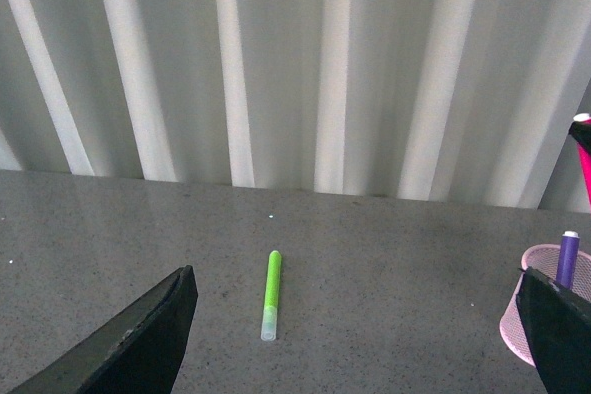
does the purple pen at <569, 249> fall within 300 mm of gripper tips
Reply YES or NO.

NO.

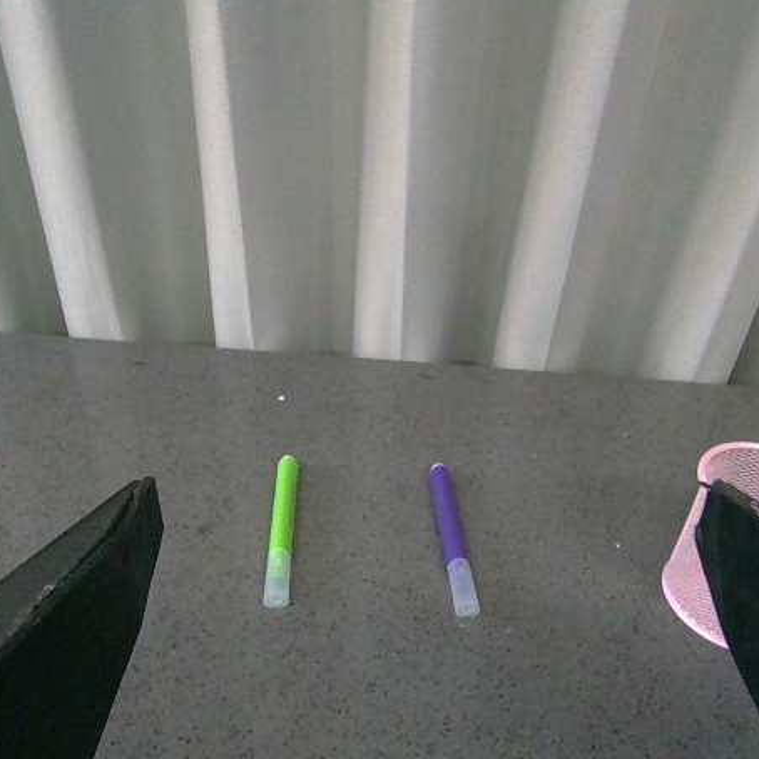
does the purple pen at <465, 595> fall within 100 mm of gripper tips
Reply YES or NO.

NO.

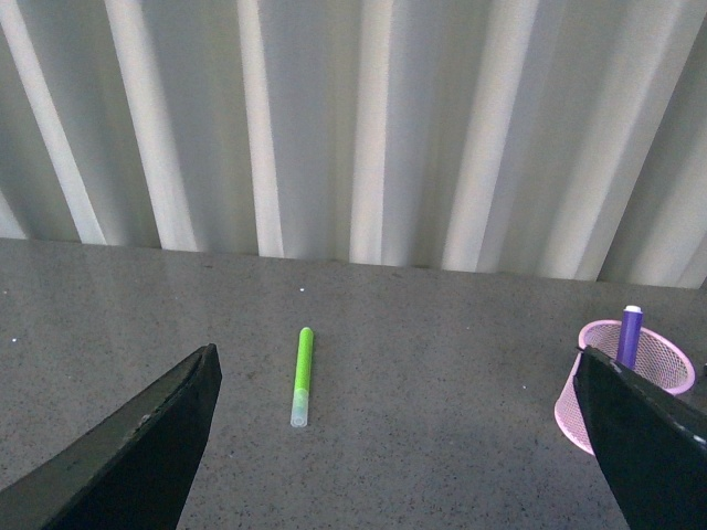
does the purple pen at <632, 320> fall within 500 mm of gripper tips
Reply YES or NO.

YES.

